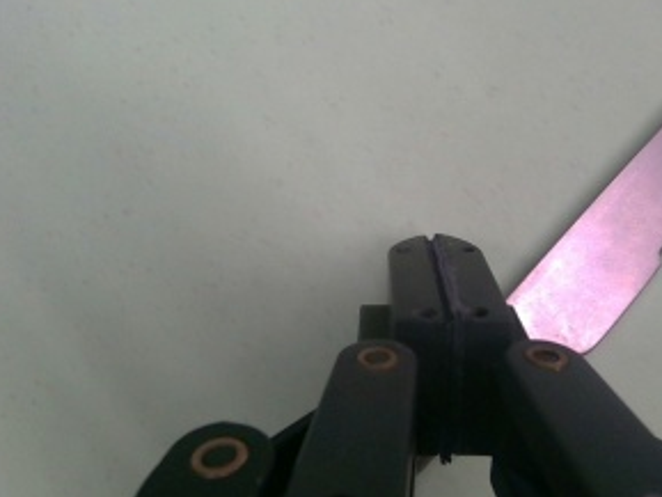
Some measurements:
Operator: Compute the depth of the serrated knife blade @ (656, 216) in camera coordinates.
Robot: 10.4cm
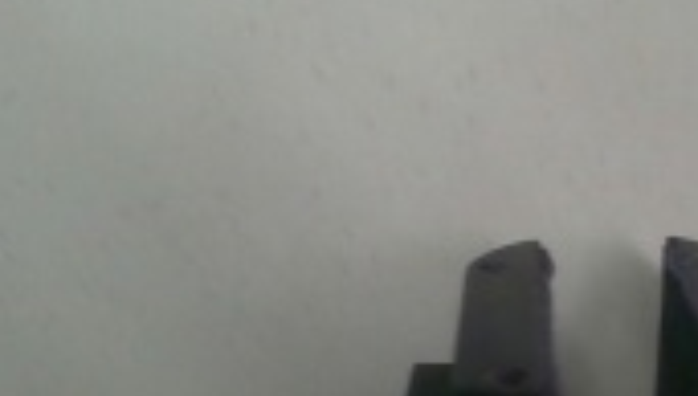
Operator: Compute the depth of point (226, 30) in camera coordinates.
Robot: 13.2cm
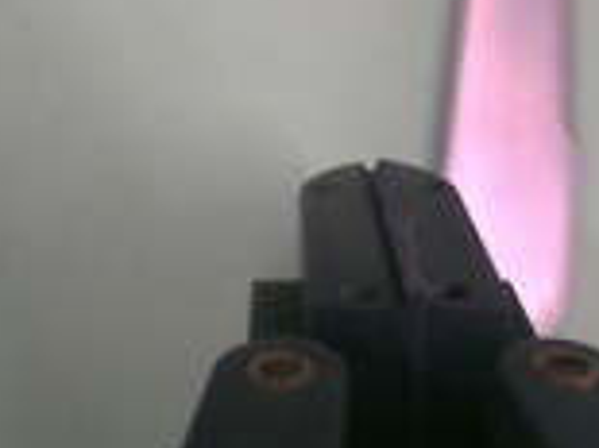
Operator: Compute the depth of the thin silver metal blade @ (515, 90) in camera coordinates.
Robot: 13.4cm
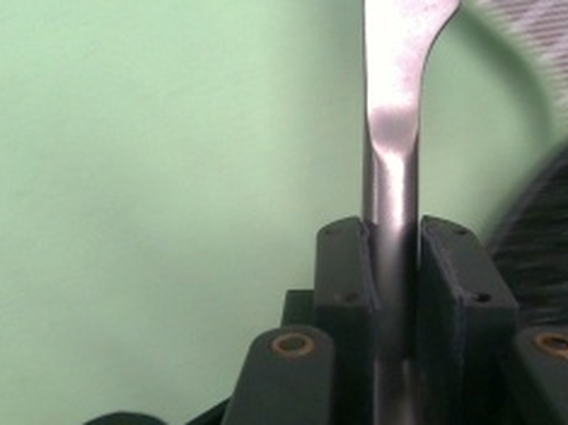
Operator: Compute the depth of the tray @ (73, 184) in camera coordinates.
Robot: 16.2cm
